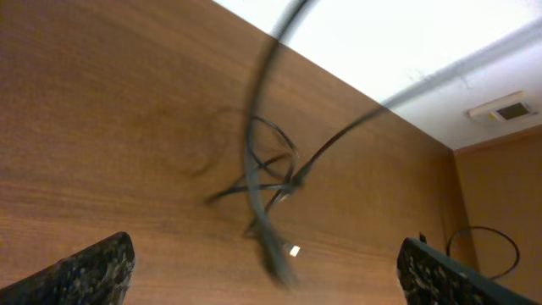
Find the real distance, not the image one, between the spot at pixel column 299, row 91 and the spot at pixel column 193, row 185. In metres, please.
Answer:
0.312
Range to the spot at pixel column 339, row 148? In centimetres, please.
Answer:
60.4
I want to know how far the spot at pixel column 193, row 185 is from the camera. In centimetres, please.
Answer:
38.5
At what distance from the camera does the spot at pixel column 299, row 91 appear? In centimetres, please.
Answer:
58.2
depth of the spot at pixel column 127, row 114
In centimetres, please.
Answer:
36.2
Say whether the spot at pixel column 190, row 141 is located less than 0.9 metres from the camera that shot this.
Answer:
Yes
